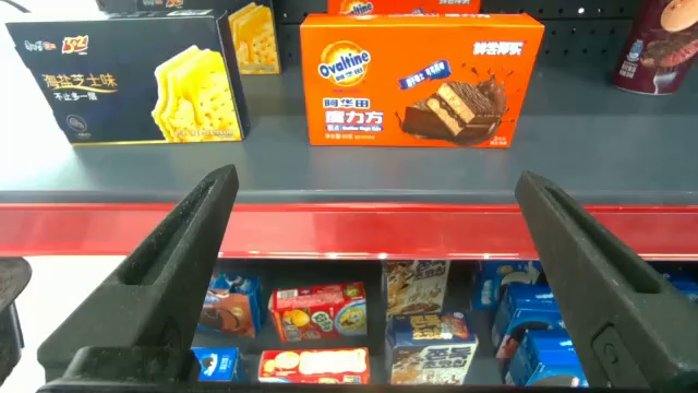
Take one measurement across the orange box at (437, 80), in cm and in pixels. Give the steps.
Real size: about 16.8 cm
Endpoints: (303, 80), (528, 80)
Size in pixels = 528 - 303 = 225 px
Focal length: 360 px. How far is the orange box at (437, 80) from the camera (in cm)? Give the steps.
Depth = focal length * real size / size in pixels = 360 * 16.8 / 225 = 26.9 cm
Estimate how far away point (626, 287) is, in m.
0.077
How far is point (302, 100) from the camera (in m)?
0.383
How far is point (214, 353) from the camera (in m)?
0.480
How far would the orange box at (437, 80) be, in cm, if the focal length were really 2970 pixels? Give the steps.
Depth = focal length * real size / size in pixels = 2970 * 16.8 / 225 = 221.8 cm
